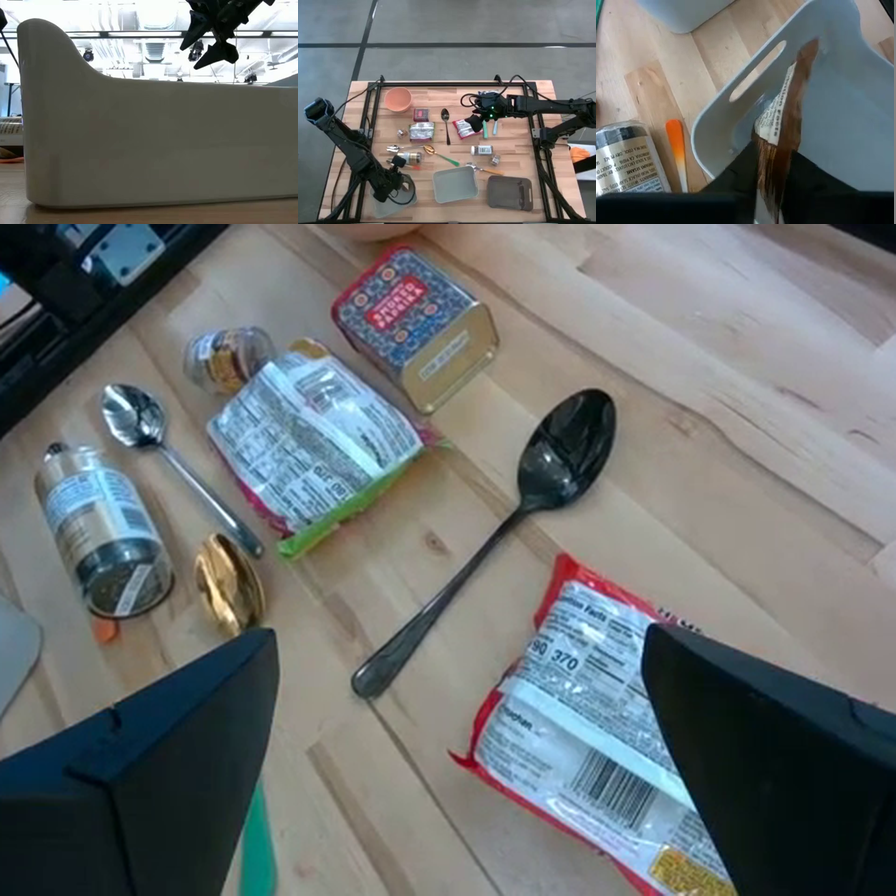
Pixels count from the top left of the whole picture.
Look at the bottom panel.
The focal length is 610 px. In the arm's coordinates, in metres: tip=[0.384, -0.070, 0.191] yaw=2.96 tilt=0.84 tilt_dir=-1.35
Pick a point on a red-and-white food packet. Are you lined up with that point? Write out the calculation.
Red-and-white food packet: at (607, 718)
Where the gripper would land if it went straight down: (602, 749)
Error right in the image ≈ 0.003 m
Error up in the image ≈ 0.011 m
Image right, in the arm's axes = (cos(yaw), sin(yaw)) = (cos(2.96), sin(2.96)) = (-0.984, 0.181)
Image up, in the arm's axes = (-sin(yaw), cos(yaw)) = (-0.181, -0.984)
Move = error right * image right + error up * image up = 0.003 * (-0.984, 0.181) + 0.011 * (-0.181, -0.984) = (-0.005, -0.010) m
Target = tip + move = (0.384, -0.070) + (-0.005, -0.010) = (0.379, -0.080) m
Distance to move = sqrt((-0.005)^2 + (-0.010)^2) = 0.011 m
Lined up (within 0.02 m)? 0.011 < 0.02, so yes
